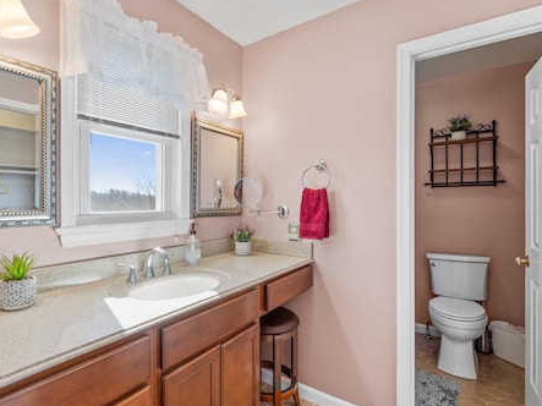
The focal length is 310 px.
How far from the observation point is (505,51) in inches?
102

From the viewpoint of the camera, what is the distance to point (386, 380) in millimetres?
1832

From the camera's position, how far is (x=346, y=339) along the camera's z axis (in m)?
1.95

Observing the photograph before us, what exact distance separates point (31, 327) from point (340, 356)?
5.58ft

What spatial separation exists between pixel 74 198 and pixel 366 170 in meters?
1.55

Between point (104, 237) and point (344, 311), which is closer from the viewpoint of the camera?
point (104, 237)

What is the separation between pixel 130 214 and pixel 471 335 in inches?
94.7

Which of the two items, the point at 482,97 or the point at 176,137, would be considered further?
the point at 482,97

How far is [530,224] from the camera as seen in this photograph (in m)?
1.96

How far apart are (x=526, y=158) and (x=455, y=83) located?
4.20ft

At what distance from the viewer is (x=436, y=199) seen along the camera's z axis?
3.09m

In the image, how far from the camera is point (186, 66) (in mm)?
1786

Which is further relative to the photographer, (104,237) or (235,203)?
(235,203)

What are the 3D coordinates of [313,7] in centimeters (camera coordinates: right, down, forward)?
(25, -121, 198)

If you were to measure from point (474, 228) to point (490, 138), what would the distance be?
76 cm

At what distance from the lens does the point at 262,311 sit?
62.0 inches

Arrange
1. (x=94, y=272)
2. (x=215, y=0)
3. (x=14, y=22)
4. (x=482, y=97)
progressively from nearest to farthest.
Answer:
(x=14, y=22) → (x=94, y=272) → (x=215, y=0) → (x=482, y=97)

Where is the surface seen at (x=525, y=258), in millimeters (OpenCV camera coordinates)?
(1418, 318, 1980)

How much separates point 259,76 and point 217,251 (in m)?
1.31

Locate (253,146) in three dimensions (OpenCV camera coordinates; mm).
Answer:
(-145, -421, 2295)

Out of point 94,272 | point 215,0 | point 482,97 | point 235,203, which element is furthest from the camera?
point 482,97

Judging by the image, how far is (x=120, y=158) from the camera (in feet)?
5.14

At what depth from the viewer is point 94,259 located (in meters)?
1.34
